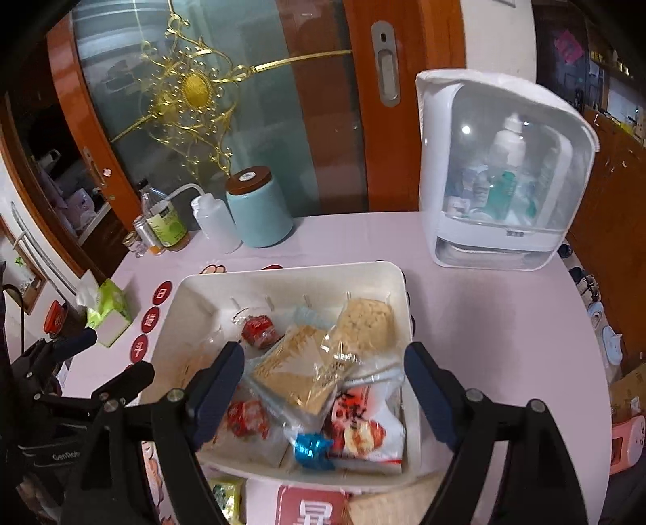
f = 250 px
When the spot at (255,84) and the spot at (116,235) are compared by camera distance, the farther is the spot at (116,235).
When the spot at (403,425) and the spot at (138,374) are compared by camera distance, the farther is the spot at (403,425).
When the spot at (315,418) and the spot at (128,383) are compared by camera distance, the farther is the spot at (315,418).
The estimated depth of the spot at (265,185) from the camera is 39.7 centimetres.
